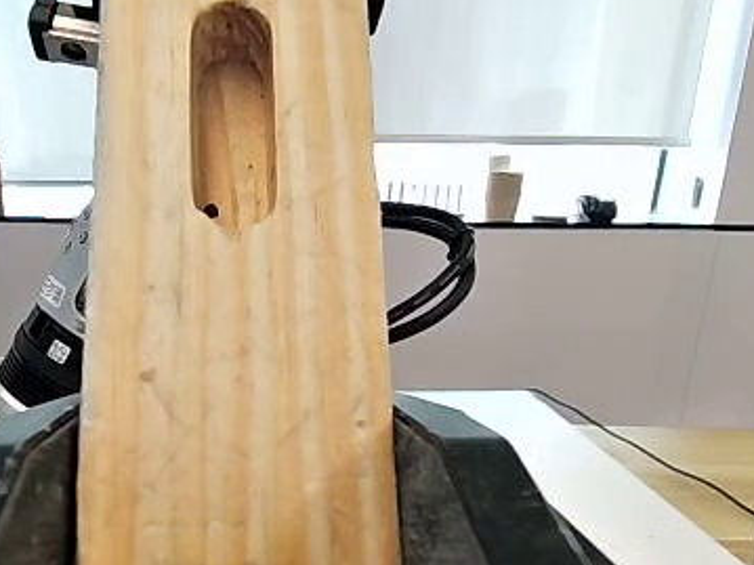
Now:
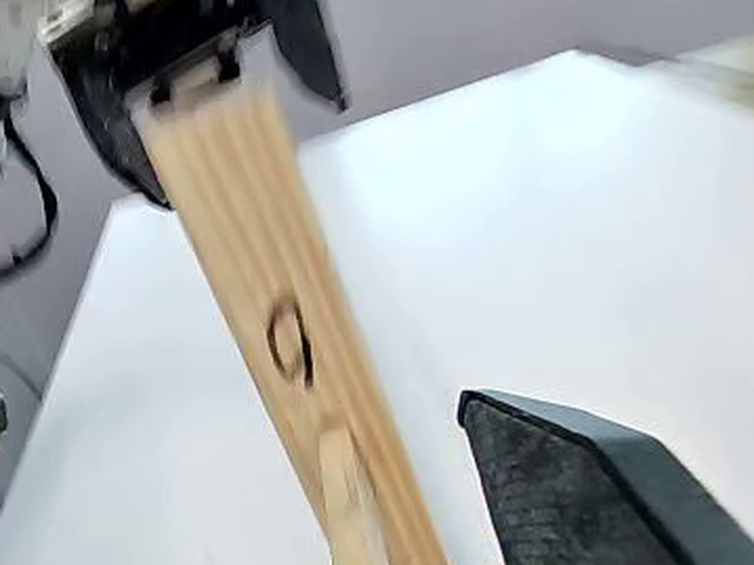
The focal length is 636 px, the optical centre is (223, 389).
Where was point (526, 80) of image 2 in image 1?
[486, 401]
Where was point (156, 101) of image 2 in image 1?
hidden
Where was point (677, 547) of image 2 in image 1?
on the gripper
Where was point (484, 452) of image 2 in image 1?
on the gripper
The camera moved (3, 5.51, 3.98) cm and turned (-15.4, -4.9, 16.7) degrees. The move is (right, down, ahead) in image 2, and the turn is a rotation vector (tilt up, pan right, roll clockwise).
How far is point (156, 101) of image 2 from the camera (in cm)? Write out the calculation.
In image 1: hidden, so can't triangulate
Estimated depth ≈ 22.7 cm
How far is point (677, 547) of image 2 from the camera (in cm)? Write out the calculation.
In image 1: it moves with the camera, so can't triangulate
Estimated depth ≈ 5.7 cm
